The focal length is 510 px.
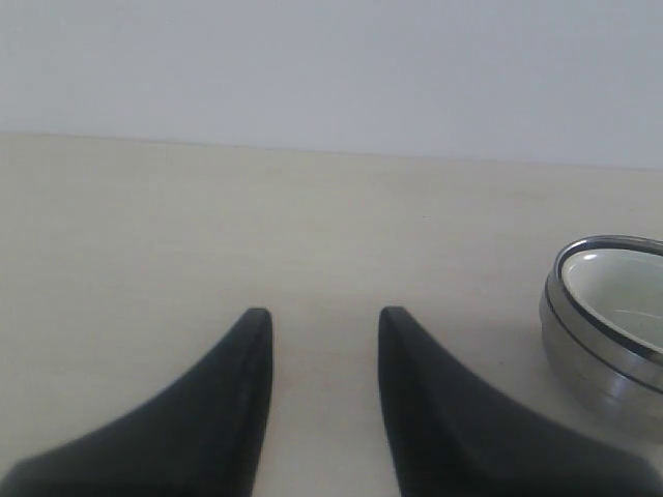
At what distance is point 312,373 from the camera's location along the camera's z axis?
0.35 meters

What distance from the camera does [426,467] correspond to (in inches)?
2.97

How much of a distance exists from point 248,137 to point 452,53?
280 millimetres

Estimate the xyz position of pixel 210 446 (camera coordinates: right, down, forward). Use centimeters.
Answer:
(-1.8, 3.3, 7.6)

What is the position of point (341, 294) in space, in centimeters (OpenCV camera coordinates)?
(1.0, 5.8, 42.9)

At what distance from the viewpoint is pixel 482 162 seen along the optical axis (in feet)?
2.27

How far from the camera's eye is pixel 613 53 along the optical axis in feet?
1.99

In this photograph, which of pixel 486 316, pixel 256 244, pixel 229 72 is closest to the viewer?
pixel 486 316

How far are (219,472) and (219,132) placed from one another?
0.64 metres

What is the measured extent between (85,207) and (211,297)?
20.6 cm

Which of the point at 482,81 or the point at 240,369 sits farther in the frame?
the point at 482,81

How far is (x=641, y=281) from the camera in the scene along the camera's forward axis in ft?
1.15

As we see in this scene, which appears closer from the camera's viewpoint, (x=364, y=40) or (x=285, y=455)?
(x=285, y=455)

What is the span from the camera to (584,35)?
1.954 ft

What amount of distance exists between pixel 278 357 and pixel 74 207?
0.30 metres

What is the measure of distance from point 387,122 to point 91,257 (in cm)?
39.3

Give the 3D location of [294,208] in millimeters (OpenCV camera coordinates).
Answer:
(-38, -18, 550)

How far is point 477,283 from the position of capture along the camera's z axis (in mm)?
455

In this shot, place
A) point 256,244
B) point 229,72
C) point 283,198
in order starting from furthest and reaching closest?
1. point 229,72
2. point 283,198
3. point 256,244

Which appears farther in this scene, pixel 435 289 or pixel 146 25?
pixel 146 25

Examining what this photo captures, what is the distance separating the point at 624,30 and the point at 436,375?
652 millimetres

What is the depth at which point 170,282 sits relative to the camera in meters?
0.43

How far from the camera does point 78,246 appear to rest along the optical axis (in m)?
0.47
